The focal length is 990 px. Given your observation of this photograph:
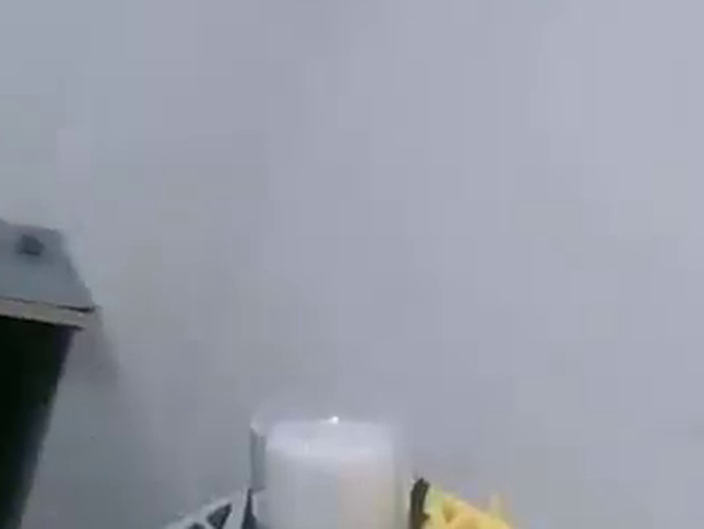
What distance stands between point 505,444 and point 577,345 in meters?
0.14

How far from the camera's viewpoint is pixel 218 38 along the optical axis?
5.586 feet

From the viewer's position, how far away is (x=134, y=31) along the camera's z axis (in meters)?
1.70

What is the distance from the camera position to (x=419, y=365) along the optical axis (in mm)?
1226

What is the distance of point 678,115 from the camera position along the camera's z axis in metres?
0.97

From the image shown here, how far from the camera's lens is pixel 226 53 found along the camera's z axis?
1707 millimetres

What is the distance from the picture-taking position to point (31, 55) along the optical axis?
66.48 inches

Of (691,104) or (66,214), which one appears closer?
(691,104)

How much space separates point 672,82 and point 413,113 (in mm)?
440

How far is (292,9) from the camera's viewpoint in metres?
1.72

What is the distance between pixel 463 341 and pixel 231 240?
67.8 centimetres

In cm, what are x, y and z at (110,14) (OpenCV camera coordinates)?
(-39.7, -41.1, 169.4)

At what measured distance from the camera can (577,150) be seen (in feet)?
3.54

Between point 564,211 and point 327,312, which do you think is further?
point 327,312

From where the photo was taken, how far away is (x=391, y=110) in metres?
1.41

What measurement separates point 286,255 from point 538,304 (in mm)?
578

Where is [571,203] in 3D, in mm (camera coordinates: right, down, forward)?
(235, -66, 1069)

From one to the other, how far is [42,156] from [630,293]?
3.628 ft

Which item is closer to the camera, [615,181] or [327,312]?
[615,181]

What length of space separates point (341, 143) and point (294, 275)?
8.30 inches

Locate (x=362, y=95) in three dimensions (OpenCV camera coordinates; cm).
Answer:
(1.6, -24.7, 148.2)
